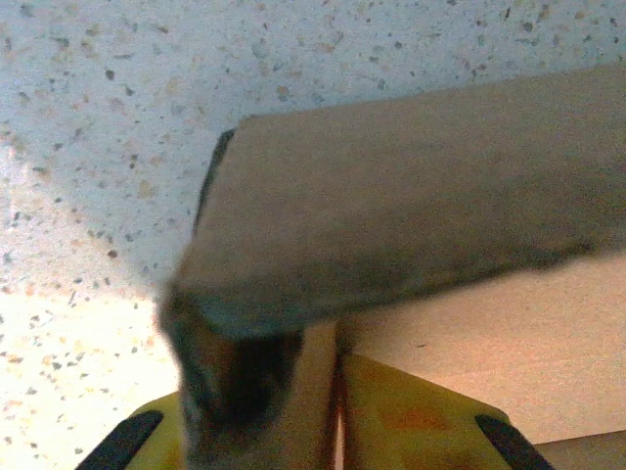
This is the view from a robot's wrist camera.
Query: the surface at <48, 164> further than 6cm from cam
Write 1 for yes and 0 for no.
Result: 1
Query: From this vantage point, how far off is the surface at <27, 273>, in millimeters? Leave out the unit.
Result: 102
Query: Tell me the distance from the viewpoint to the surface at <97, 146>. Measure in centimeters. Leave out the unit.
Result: 9.4
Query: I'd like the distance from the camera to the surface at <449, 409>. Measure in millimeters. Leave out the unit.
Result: 64
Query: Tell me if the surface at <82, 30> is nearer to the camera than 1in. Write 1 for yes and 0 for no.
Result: 0
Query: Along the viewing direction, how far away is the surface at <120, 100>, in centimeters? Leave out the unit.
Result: 9.2
